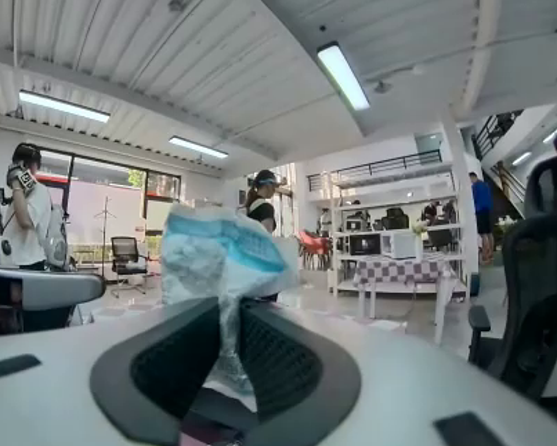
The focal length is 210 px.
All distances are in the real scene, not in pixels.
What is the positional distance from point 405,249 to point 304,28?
90.47 inches

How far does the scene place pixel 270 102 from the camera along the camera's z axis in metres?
2.75

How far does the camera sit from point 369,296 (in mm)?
3459

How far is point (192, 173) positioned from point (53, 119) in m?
3.10

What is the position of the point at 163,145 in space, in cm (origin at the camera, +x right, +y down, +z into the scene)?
(-240.9, -163.6, 375.4)

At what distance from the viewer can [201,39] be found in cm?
146.0

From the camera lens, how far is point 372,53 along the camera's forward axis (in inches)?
73.72

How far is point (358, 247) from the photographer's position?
250.7 cm

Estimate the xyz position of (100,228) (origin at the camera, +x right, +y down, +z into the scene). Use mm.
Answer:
(-3493, 226, 3192)

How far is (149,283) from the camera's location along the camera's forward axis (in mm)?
3618

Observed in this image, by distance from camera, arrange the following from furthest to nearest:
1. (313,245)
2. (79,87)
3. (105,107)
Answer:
(313,245) → (105,107) → (79,87)

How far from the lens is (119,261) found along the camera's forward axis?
3.00m

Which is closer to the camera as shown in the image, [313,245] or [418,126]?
[418,126]

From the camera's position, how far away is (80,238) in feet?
9.53

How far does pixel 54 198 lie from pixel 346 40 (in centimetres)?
532.7

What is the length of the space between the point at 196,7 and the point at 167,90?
128.8cm

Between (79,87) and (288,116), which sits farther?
(288,116)

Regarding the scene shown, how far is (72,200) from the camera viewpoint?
2.80m

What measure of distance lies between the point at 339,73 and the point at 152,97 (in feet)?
7.85

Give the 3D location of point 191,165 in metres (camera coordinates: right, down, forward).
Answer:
(-2.052, -1.375, 4.504)

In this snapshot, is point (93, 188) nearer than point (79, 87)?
No

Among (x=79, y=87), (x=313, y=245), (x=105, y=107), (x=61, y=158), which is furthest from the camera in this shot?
(x=313, y=245)

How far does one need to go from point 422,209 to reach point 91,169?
6563mm
